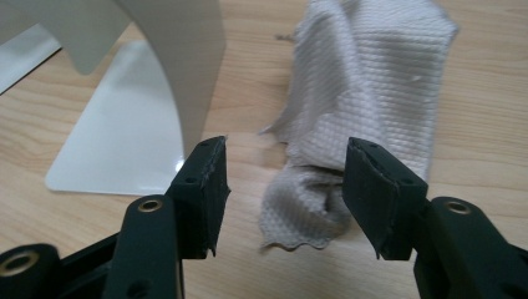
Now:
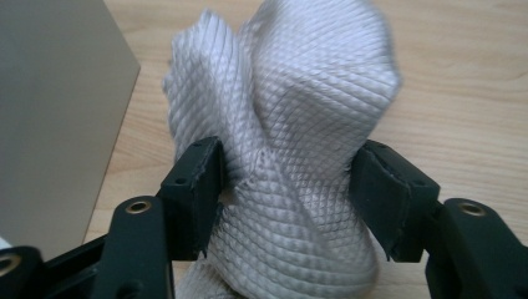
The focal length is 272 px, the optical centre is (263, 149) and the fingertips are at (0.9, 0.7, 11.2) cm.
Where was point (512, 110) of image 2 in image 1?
[517, 80]
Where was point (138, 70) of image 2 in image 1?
[225, 46]
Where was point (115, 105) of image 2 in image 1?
[210, 67]
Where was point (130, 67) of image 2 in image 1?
[219, 43]
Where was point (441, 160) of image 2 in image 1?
[461, 110]
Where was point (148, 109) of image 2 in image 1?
[235, 70]
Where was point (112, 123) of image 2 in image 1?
[208, 80]
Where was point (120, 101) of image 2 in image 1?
[213, 65]
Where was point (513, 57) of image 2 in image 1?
[519, 46]
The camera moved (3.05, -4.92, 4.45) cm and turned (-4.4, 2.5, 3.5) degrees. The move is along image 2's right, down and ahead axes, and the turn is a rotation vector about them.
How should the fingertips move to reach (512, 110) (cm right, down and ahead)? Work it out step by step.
Match in image 1: (517, 80)
Lens distortion: small
With the camera's turn undone = (517, 80) rotated by (4.4, -2.5, -3.5) degrees = (496, 45)
Disparity in y = 45 − 110 = -65 px
Pixels from centre = 45 − 149 = -104 px
Depth = (focal length × move down − pixels from centre × move ahead) ÷ disparity = (272 × (-4.92) − (-104) × 4.45) ÷ (-65) = (-1338.24 − (-462.8)) ÷ (-65) = -875.44 ÷ (-65) = 13.5 cm
Right of the camera ≈ 12.5 cm
Down from the camera ≈ -2.0 cm
Offset = (right, down, depth) − fingertips = (12.5, -2.0, 13.5) − (0.9, 0.7, 11.2) = (11.6, -2.7, 2.3) cm
Between the fingers? no
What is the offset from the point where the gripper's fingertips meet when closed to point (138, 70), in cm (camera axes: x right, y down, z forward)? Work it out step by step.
Match in image 1: (225, 46)
Lens distortion: small
With the camera's turn undone = (225, 46) rotated by (4.4, -2.5, -3.5) degrees = (204, 23)
Disparity in x = 204 − 138 = 66 px
Pixels from centre = 204 − 263 = -59 px
Depth = (focal length × move right − pixels from centre × move ahead) ÷ disparity = (272 × 3.05 − (-59) × 4.45) ÷ 66 = (829.6 − (-262.55)) ÷ 66 = 1092.15 ÷ 66 = 16.5 cm
Right of the camera = (x − centre x) × depth ÷ focal length = (138 − 263) × 16.5 ÷ 272 = -7.6 cm
Down from the camera = (y − centre y) × depth ÷ focal length = (70 − 149) × 16.5 ÷ 272 = -4.8 cm
Offset = (right, down, depth) − fingertips = (-7.6, -4.8, 16.5) − (0.9, 0.7, 11.2) = (-8.5, -5.5, 5.3) cm
Between the fingers? no
